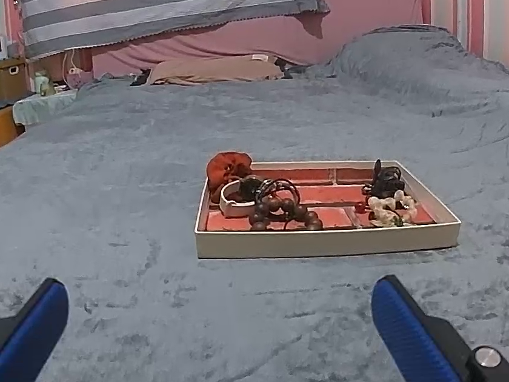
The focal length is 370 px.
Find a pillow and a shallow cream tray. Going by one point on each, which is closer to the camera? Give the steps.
Pillow: pixel (217, 70), depth ≈ 184.2 cm
Shallow cream tray: pixel (326, 243), depth ≈ 40.4 cm
Depths: 40.4 < 184.2
Closer to the camera: shallow cream tray
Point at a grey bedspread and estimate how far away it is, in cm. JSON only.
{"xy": [126, 245], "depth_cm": 45.5}
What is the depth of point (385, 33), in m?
1.755
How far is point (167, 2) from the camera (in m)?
1.895
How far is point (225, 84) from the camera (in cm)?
159.2
